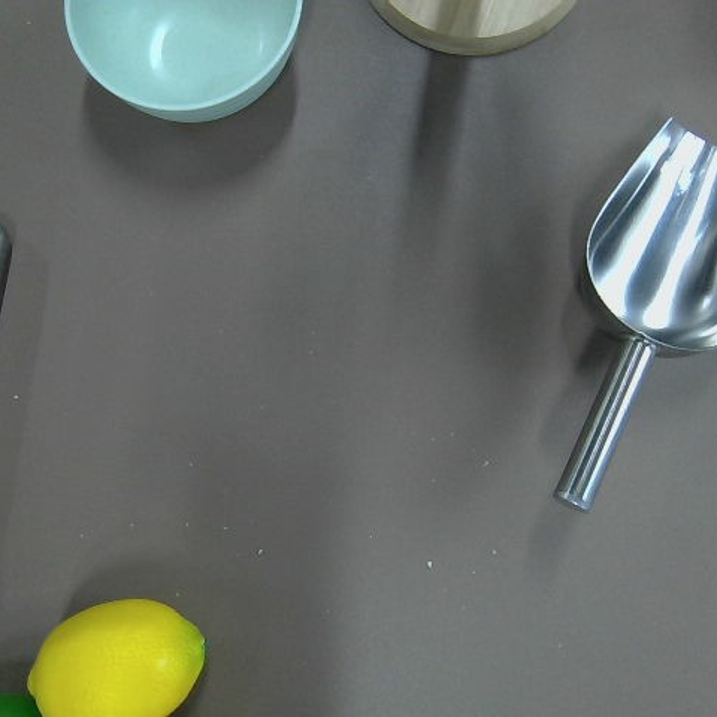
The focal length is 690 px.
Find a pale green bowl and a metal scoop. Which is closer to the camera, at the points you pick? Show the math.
Pale green bowl: pixel (187, 60), depth ≈ 43.3 cm
Metal scoop: pixel (681, 235), depth ≈ 38.8 cm
Comparison: 38.8 < 43.3
Answer: metal scoop
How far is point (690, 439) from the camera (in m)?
0.395
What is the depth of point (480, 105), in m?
0.427
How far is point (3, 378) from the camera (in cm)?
42.1
